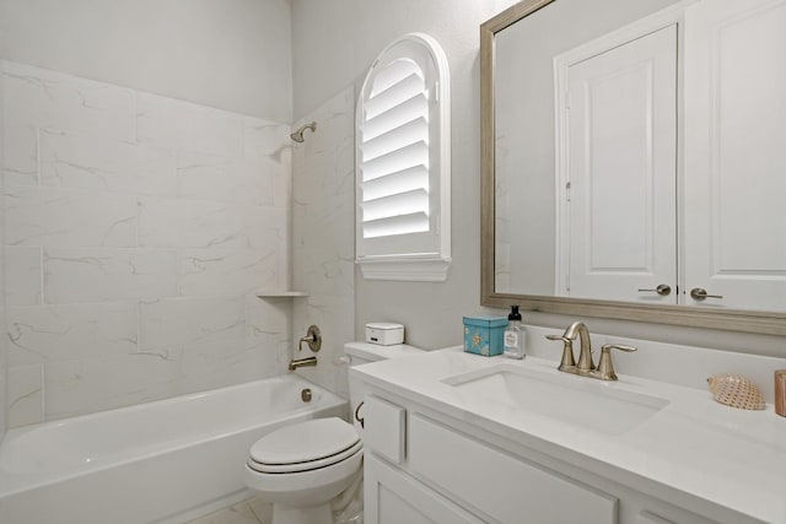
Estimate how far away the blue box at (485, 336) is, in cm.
120.1
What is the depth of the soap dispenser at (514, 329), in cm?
115.4
